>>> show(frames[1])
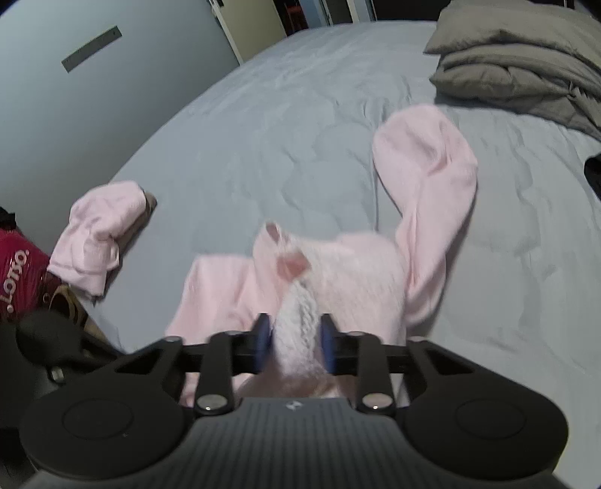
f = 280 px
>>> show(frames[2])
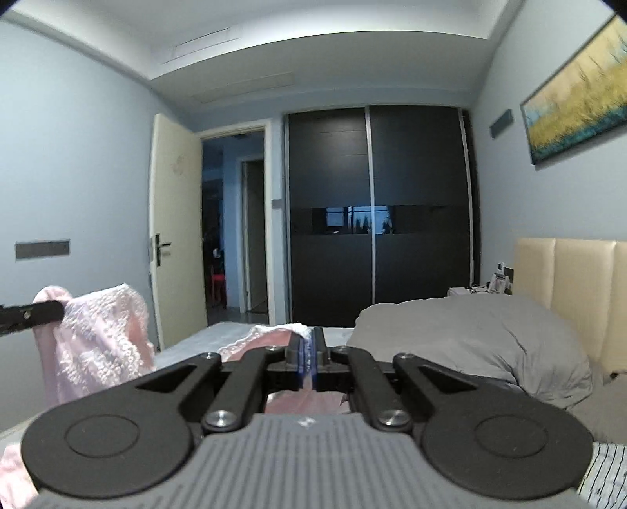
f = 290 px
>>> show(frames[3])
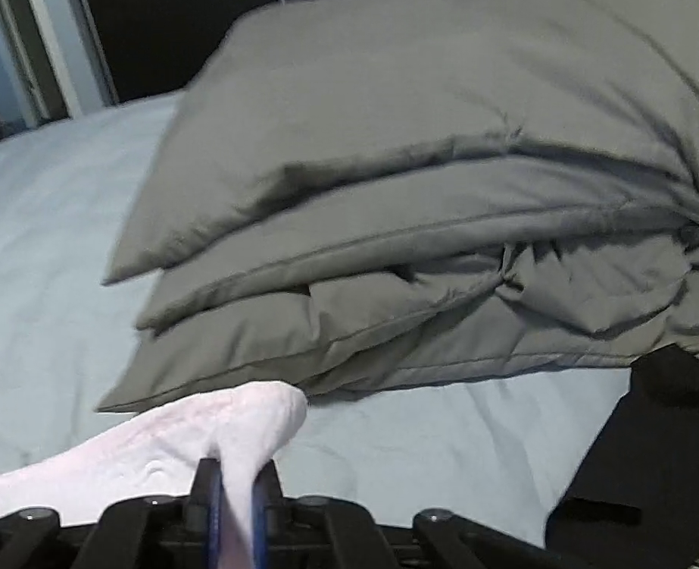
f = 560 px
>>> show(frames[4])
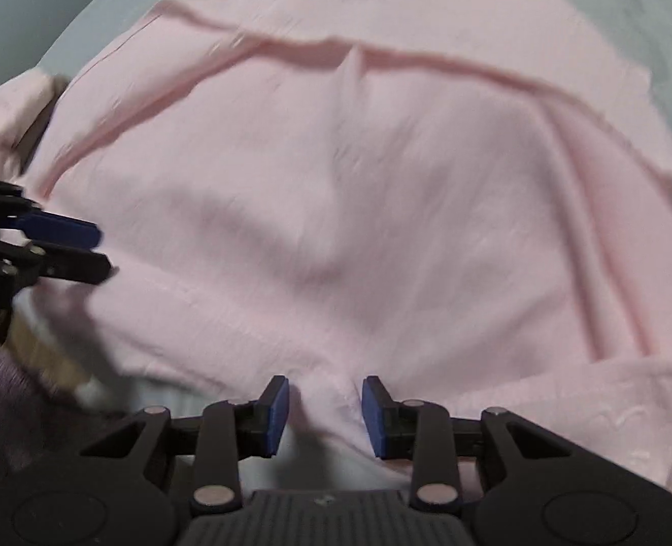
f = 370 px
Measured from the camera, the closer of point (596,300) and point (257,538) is point (257,538).
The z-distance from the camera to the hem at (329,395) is one hundred forty-one millimetres.
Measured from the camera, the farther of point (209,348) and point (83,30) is point (83,30).
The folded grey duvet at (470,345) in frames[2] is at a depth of seven hundred ninety-five millimetres.
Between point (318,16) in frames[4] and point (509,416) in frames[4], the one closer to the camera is point (509,416) in frames[4].
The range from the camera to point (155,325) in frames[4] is one hundred seventy-four millimetres.
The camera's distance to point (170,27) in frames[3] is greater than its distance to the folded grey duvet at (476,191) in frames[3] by one thousand five hundred thirteen millimetres.
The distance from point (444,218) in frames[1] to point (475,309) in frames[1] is one hundred one millimetres.
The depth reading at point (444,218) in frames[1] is two hundred sixty-three millimetres.
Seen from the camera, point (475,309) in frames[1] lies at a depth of two hundred fifty-one millimetres.
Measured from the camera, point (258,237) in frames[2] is three thousand nine hundred seventeen millimetres away.
